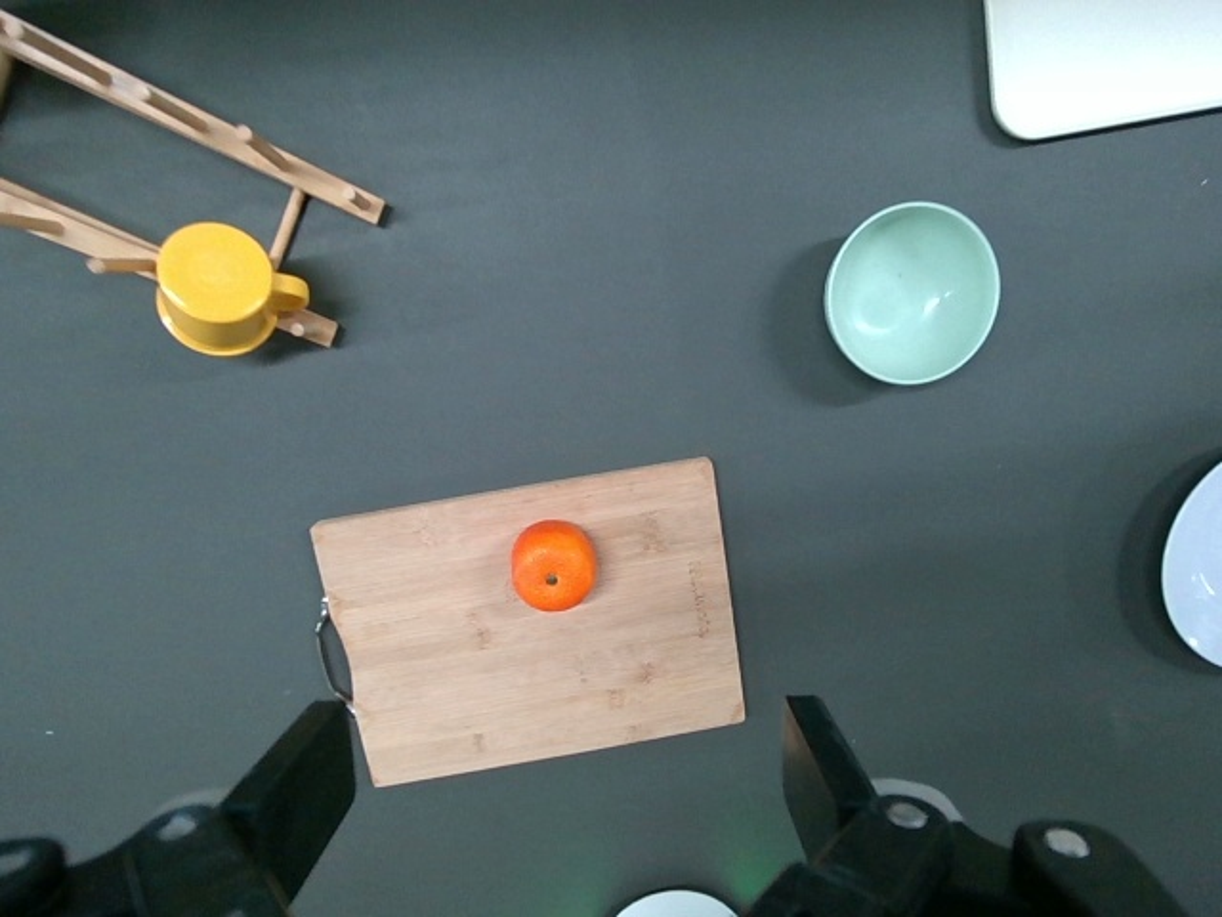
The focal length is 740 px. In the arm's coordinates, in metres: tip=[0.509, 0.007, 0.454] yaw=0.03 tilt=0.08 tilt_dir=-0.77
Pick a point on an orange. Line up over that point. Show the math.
Orange: pixel (554, 562)
Where the gripper would land: (573, 461)
Gap right in the image ≈ -0.016 m
Gap up in the image ≈ -0.069 m
Image right, in the arm's axes = (cos(yaw), sin(yaw)) = (cos(0.03), sin(0.03)) = (1.000, 0.030)
Image up, in the arm's axes = (-sin(yaw), cos(yaw)) = (-0.030, 1.000)
Move = gap right × image right + gap up × image up = -0.016 × (1.000, 0.030) + (-0.069) × (-0.030, 1.000) = (-0.014, -0.069) m
Target = tip + move = (0.509, 0.007) + (-0.014, -0.069) = (0.495, -0.062) m
Distance to move = √((-0.014)² + (-0.069)²) = 0.070 m
Already lined up (within 0.02 m)? 0.070 ≥ 0.02, so no
